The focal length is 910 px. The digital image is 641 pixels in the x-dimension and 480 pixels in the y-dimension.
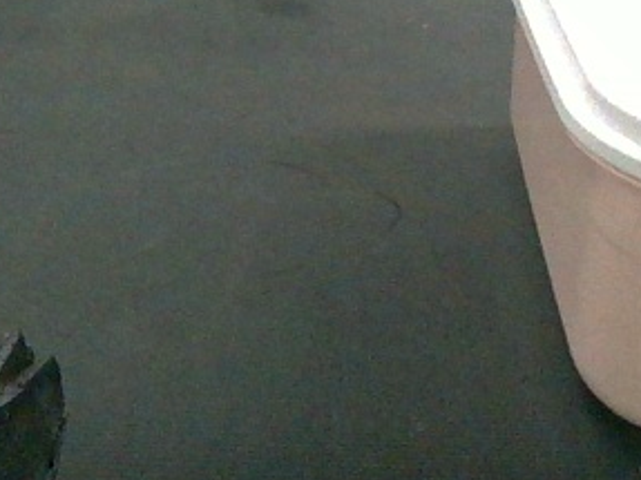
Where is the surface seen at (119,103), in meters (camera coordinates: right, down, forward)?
(-0.140, -0.095, 0.623)

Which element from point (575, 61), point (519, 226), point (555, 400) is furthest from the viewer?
point (519, 226)

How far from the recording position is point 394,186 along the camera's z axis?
0.53 m

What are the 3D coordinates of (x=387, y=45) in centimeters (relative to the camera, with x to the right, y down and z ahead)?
(5.2, -15.5, 70.3)

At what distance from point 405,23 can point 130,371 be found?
43.9 centimetres

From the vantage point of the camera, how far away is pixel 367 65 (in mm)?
674

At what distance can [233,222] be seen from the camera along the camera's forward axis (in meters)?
0.51

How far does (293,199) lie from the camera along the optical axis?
0.52 m

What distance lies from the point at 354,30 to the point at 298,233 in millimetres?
291

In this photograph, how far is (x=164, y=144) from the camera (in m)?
0.58

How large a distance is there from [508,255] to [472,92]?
0.20 m

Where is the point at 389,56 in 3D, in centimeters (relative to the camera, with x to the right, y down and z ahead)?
(5.3, -14.3, 68.6)

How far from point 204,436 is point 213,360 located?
42 millimetres

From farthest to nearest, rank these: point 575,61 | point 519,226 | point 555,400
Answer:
point 519,226
point 555,400
point 575,61

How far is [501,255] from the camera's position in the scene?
0.48 m

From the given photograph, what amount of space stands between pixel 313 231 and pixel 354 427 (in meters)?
0.14

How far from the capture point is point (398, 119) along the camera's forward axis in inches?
23.67

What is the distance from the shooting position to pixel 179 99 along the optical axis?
0.63 metres

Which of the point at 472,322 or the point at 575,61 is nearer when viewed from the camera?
the point at 575,61

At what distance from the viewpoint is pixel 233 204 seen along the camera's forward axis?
520mm

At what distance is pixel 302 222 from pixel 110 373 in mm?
144

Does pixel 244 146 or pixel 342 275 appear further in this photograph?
pixel 244 146
